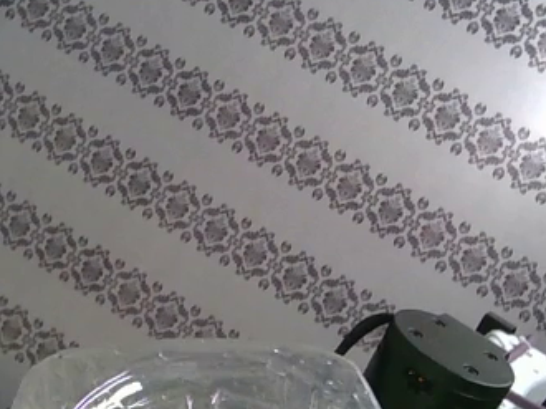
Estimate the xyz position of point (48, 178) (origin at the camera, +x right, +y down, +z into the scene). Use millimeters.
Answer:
(-302, -35, 869)

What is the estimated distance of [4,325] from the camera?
87.7 centimetres

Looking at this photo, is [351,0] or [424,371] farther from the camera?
[351,0]

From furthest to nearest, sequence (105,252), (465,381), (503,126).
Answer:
(105,252)
(503,126)
(465,381)

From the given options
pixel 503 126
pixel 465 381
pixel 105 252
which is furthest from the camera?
pixel 105 252

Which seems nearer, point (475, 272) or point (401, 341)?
point (401, 341)

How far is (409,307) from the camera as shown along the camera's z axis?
0.819m

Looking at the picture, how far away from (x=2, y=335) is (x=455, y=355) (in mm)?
764

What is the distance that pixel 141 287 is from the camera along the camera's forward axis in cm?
85.5

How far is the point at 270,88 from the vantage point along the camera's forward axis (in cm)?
83.7

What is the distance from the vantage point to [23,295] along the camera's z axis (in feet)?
2.867

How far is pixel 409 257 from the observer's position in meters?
0.819

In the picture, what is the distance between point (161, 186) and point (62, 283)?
0.192 m

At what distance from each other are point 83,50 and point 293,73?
0.280 meters

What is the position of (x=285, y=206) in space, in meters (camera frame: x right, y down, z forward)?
(0.015, 0.003, 0.835)

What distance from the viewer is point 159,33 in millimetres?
852

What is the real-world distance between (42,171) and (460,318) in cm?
57.9

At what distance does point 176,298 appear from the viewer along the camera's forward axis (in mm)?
850

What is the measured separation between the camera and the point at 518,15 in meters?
0.805

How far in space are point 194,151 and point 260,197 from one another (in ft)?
0.345

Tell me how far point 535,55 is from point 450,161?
0.159 metres

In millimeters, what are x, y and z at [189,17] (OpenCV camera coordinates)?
(-108, -238, 848)

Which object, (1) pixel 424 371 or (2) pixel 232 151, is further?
(2) pixel 232 151
